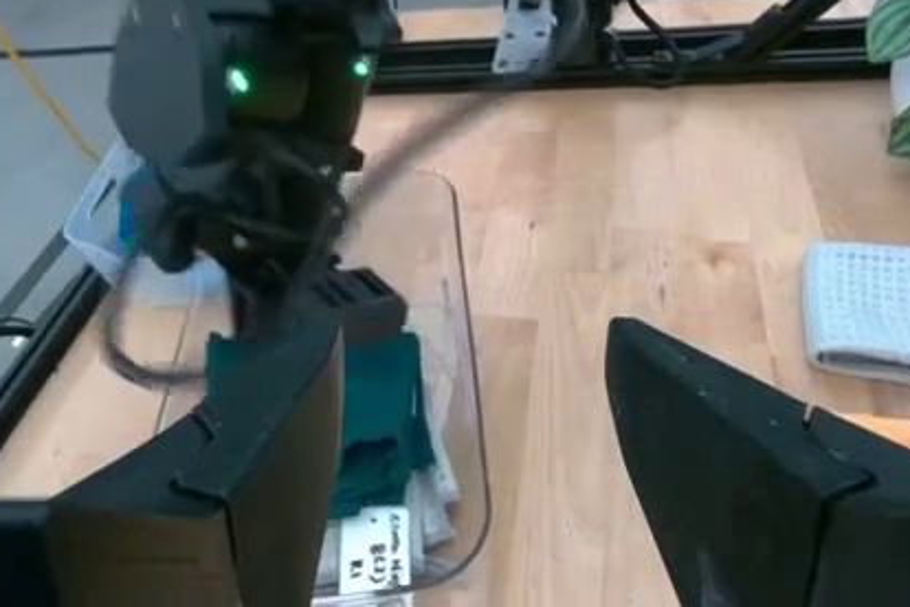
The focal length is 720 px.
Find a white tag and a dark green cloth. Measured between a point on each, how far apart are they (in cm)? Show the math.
White tag: at (376, 555), depth: about 34.8 cm
Dark green cloth: at (385, 443), depth: about 36.3 cm
Gap in the image plane: about 5.1 cm
Depth gap = 36.3 - 34.8 = 1.5 cm
Straight-line distance = sqrt(gap in the image plane^2 + depth gap^2) = sqrt(5.1^2 + 1.5^2) = 5.3 cm
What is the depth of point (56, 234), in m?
2.11
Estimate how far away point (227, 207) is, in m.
0.33
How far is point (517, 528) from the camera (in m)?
0.38
